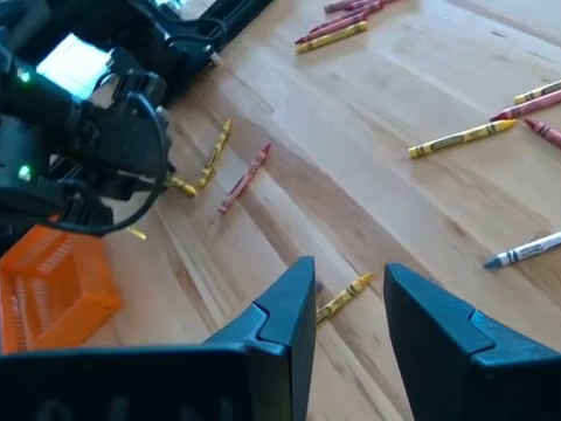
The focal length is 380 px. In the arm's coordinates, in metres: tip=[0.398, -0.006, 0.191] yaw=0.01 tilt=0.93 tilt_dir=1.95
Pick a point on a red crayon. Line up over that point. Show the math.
Red crayon: at (556, 138)
Going straight down, the gripper lands at: (460, 355)
Error right in the picture ≈ 0.098 m
Error up in the picture ≈ 0.154 m
Picture right, in the arm's axes = (cos(yaw), sin(yaw)) = (cos(0.01), sin(0.01)) = (1.000, 0.010)
Picture up, in the arm's axes = (-sin(yaw), cos(yaw)) = (-0.010, 1.000)
Move = error right × picture right + error up × picture up = 0.098 × (1.000, 0.010) + 0.154 × (-0.010, 1.000) = (0.096, 0.155) m
New position = tip + move = (0.398, -0.006) + (0.096, 0.155) = (0.494, 0.149) m
Distance to move = √(0.096² + 0.155²) = 0.182 m
Lined up already (within 0.02 m)? 0.182 ≥ 0.02, so no
